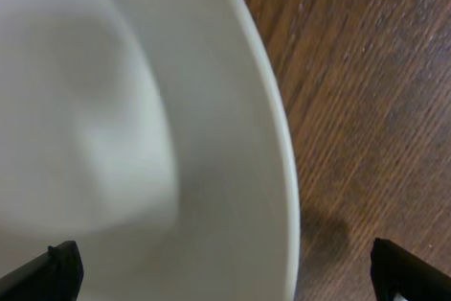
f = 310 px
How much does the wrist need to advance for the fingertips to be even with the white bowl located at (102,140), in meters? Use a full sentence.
In the pointing direction, the distance still to close between the jaws and the white bowl located at (102,140) is 0.040 m.

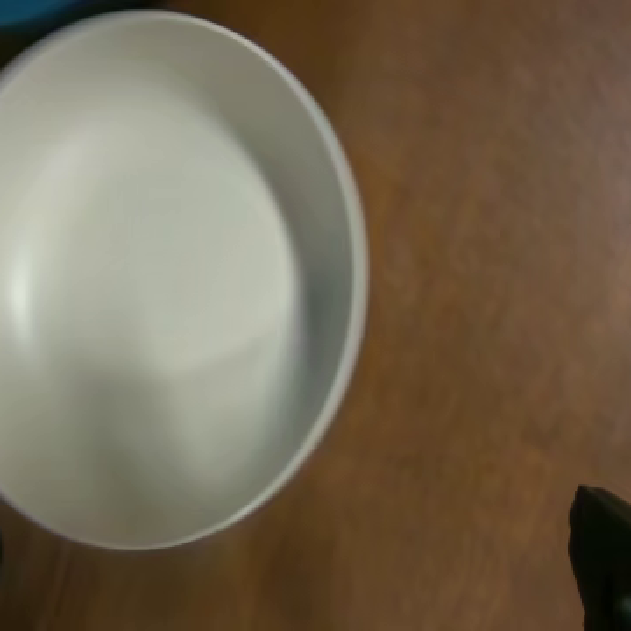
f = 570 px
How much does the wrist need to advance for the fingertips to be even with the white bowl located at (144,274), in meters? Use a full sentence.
In the pointing direction, the distance still to close between the jaws and the white bowl located at (144,274) is 0.175 m.

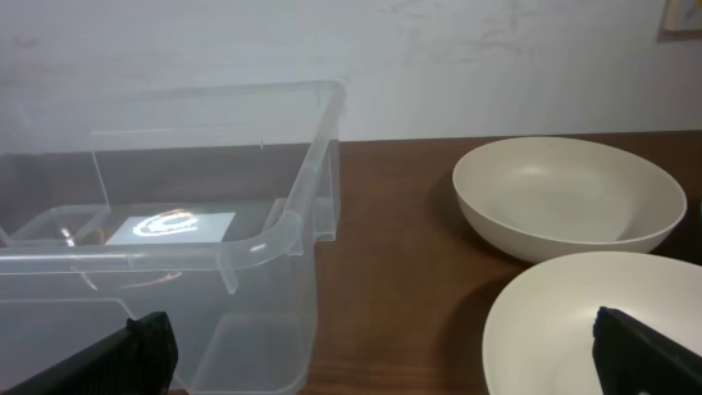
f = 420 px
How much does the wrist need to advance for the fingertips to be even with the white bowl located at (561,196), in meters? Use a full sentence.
In the pointing direction, the distance still to close between the jaws and the white bowl located at (561,196) is 0.332 m.

